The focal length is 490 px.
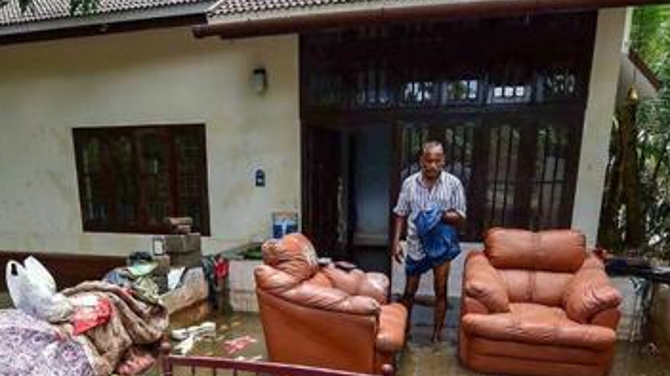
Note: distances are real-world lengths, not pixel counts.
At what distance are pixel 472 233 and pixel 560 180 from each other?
97cm

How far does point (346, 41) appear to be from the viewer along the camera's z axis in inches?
211

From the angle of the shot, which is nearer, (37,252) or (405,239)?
(405,239)

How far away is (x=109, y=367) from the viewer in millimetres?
3336

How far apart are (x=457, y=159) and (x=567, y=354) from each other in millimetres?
2262

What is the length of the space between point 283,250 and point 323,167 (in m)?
2.57

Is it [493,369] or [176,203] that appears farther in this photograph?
[176,203]

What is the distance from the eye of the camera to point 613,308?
3485 millimetres

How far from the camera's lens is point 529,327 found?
3.47 metres

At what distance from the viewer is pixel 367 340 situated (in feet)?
10.5

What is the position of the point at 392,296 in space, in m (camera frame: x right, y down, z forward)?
(0.62, 1.21, 5.32)

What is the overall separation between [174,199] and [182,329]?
210 centimetres

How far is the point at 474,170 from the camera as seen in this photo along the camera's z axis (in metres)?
5.09

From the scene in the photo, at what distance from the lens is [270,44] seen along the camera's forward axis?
557cm

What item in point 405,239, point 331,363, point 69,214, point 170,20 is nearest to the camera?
point 331,363

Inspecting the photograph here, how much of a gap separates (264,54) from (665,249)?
185 inches

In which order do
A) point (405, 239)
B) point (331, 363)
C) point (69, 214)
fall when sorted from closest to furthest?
point (331, 363), point (405, 239), point (69, 214)

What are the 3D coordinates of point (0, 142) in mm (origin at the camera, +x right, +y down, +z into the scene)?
(-4598, -613, 6615)

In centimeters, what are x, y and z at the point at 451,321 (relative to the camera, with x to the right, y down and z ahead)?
(112, 131, 470)

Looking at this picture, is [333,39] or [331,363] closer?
[331,363]

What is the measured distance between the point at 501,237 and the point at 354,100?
83.7 inches

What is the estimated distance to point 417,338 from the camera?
14.1 ft

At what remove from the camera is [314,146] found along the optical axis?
18.6 ft
